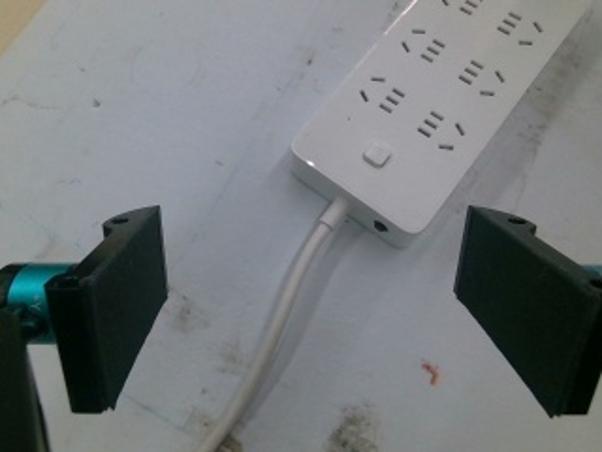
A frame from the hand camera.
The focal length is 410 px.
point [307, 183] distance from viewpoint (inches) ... 9.7
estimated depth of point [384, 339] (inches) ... 8.9
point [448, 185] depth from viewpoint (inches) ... 8.7
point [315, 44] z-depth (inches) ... 11.2
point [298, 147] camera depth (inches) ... 8.9
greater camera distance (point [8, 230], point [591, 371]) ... point [8, 230]
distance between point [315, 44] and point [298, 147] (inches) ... 4.0
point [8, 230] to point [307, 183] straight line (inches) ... 7.6
